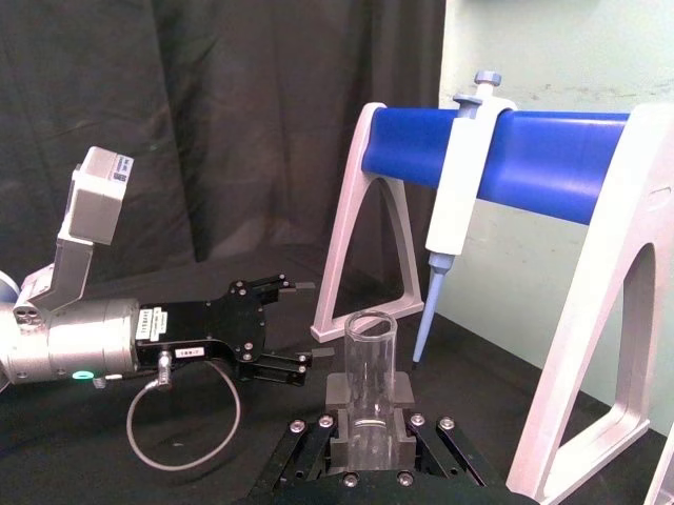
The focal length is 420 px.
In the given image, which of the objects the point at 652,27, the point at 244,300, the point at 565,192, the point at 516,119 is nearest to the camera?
the point at 565,192

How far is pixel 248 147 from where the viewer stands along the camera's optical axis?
0.744 meters

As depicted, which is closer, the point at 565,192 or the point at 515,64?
the point at 565,192

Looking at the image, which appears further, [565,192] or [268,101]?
[268,101]

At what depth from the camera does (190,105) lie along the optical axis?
26.37 inches

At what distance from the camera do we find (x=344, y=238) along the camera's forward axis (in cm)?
48.3

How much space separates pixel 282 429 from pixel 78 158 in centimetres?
50.5

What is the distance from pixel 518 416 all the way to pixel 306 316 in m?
0.284

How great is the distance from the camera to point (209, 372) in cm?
45.3

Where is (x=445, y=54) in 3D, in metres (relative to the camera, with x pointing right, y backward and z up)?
(0.216, -0.810, 0.392)

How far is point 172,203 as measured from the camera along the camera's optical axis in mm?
697

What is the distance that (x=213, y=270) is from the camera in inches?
28.46

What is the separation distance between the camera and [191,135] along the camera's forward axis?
68.6 cm

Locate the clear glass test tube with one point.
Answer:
(369, 363)

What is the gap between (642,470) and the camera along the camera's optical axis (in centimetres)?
33.7

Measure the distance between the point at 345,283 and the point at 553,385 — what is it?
41.6 centimetres

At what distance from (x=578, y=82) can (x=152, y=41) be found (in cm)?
63.9

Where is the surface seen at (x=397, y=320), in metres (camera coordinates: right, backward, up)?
(0.085, -0.572, -0.092)
